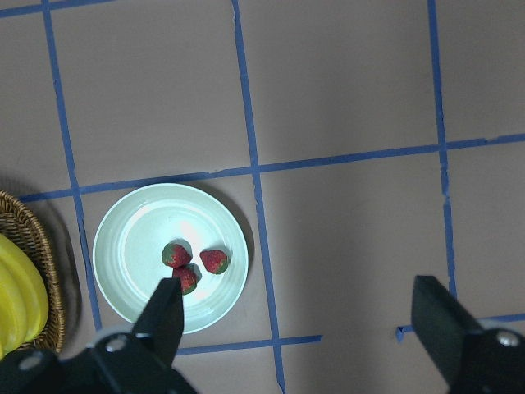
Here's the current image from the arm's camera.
Question: Which way is the plate at (159, 213), left or right of the gripper jaws?
Answer: left

Question: Which way is the strawberry at (216, 262), left or right of the gripper jaws?
Answer: left

Question: How far is the plate at (159, 213) beyond where the jaws currently end, along the gripper axis?
Answer: 33 centimeters

Question: How much more must the gripper move forward for its fingers to be level with the strawberry at (216, 262)?
Answer: 30 centimeters

